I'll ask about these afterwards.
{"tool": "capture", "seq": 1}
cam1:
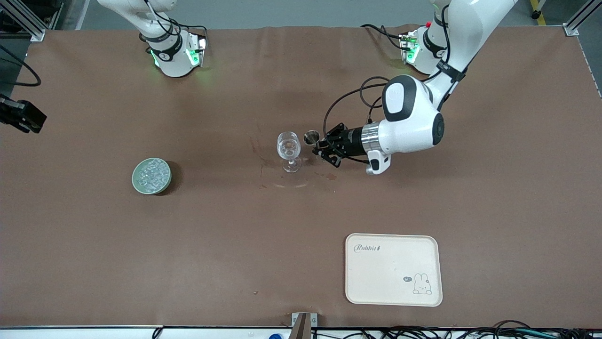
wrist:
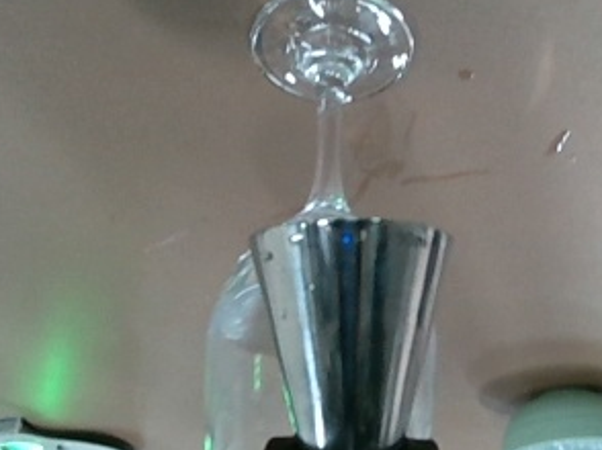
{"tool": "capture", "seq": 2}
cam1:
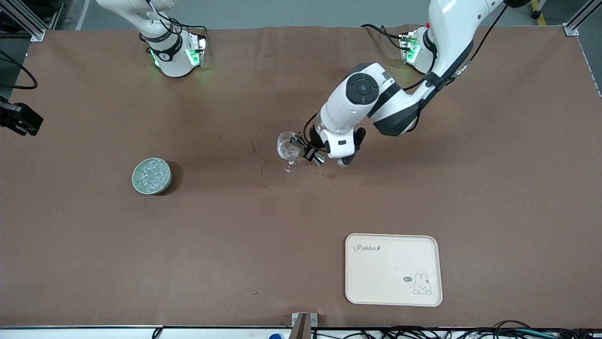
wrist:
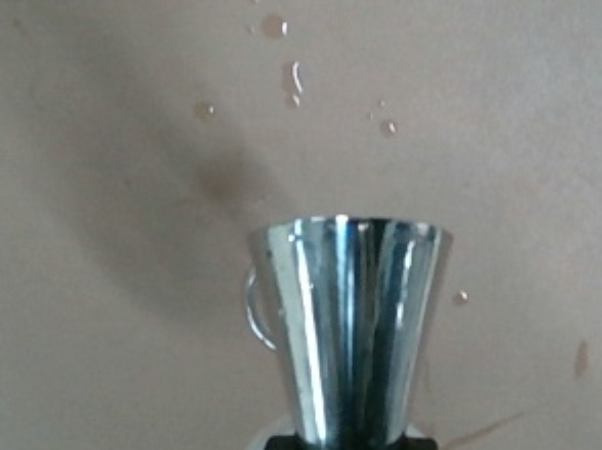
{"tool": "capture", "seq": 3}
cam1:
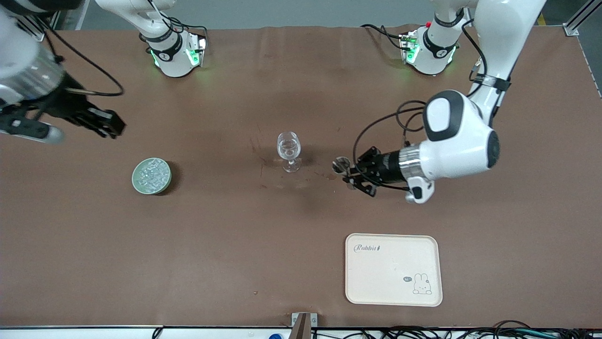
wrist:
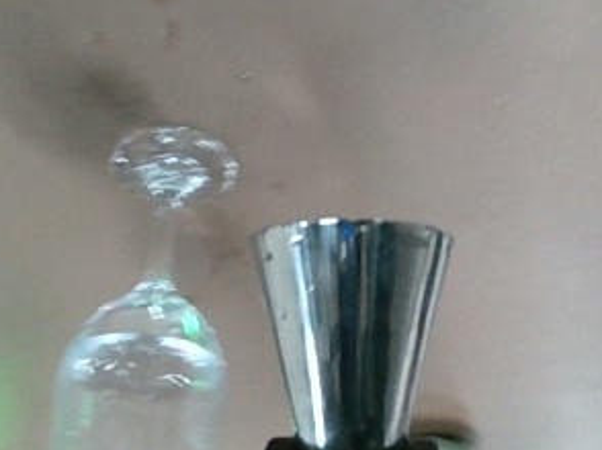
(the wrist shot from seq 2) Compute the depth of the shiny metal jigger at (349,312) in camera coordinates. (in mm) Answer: 140 mm
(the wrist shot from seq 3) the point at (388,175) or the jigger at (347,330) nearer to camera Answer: The jigger at (347,330)
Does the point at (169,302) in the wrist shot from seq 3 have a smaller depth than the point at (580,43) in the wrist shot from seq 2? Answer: No
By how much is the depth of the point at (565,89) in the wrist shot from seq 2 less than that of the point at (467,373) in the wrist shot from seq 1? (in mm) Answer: 346 mm
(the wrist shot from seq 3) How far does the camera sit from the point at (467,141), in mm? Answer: 457 mm
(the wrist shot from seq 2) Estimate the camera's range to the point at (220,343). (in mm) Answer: 368 mm
